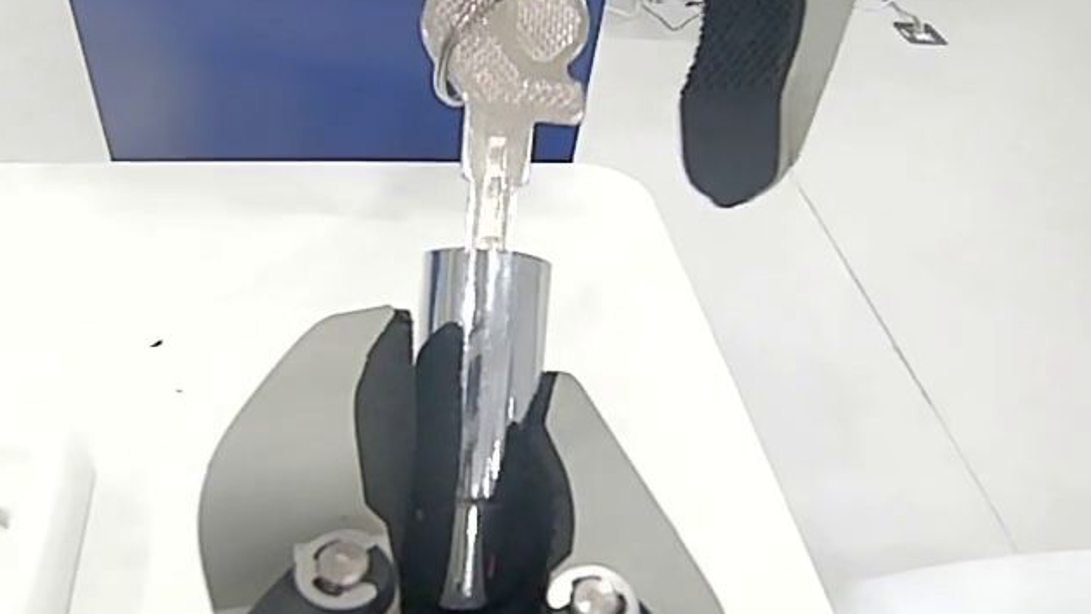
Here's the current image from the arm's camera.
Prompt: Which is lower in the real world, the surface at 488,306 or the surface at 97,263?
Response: the surface at 97,263

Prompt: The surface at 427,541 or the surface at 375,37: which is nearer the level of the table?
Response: the surface at 375,37

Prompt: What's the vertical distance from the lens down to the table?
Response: about 37.2 cm

